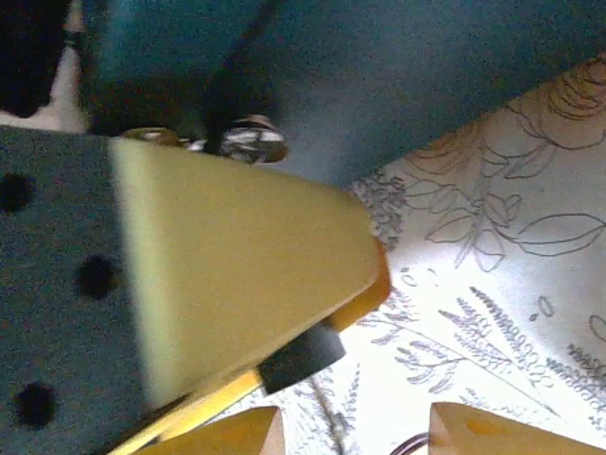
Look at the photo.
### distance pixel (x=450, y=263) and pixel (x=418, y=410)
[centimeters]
roughly 4.5 cm

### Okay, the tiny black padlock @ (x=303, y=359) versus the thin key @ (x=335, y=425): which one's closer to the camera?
the tiny black padlock

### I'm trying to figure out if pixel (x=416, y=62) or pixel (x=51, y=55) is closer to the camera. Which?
pixel (x=416, y=62)

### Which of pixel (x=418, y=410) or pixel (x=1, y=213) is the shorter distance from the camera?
pixel (x=1, y=213)

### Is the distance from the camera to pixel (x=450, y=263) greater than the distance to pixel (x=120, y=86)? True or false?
true

